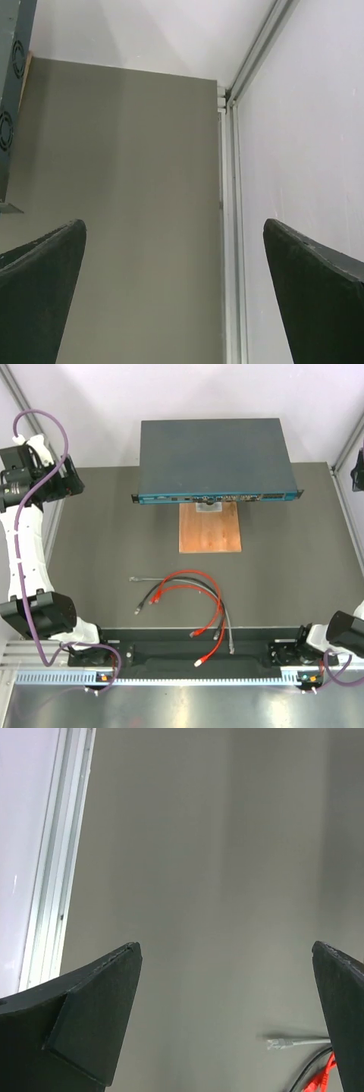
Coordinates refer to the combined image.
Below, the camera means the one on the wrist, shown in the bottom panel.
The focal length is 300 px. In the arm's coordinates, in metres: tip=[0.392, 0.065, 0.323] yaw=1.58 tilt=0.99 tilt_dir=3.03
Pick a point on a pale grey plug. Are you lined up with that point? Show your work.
Pale grey plug: at (278, 1042)
Spot straight below the gripper: (191, 943)
Gap right in the picture ≈ 0.140 m
Gap up in the picture ≈ -0.155 m
Picture right, in the arm's axes = (cos(yaw), sin(yaw)) = (cos(1.58), sin(1.58)) = (-0.009, 1.000)
Picture up, in the arm's axes = (-sin(yaw), cos(yaw)) = (-1.000, -0.009)
Move = gap right * picture right + gap up * picture up = 0.140 * (-0.009, 1.000) + (-0.155) * (-1.000, -0.009) = (0.154, 0.141) m
Goal = tip + move = (0.392, 0.065) + (0.154, 0.141) = (0.546, 0.206) m
Distance to move = sqrt(0.154^2 + 0.141^2) = 0.209 m
Lined up (within 0.02 m)? 0.209 >= 0.02, so no
